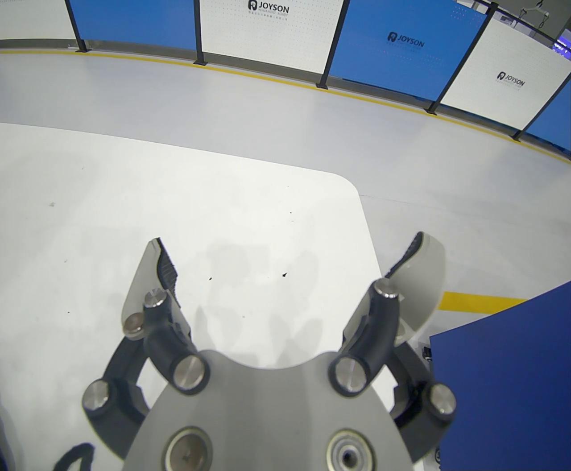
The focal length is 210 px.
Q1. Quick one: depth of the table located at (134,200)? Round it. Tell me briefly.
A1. It's roughly 12 inches from the lens.

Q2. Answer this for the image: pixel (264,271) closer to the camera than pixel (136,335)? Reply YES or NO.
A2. NO

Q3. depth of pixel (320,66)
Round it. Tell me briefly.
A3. Somewhere near 90 inches.

